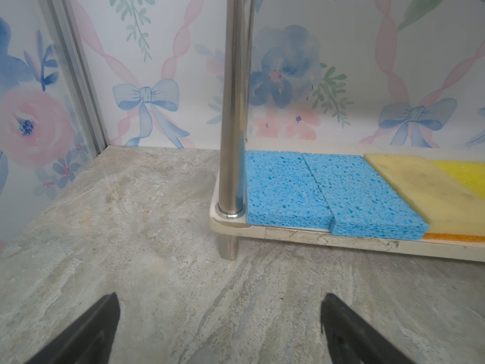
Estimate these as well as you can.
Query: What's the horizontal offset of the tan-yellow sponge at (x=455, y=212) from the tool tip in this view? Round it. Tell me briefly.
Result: Approximately 21 cm right.
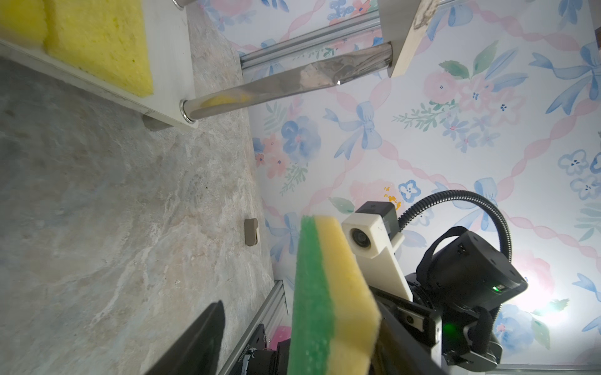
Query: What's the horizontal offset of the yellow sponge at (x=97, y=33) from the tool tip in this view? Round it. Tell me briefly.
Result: Approximately 16 cm left.
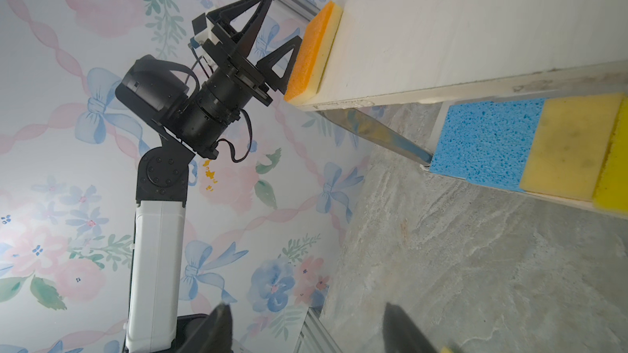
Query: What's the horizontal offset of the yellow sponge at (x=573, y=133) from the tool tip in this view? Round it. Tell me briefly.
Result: Approximately 32 cm right.
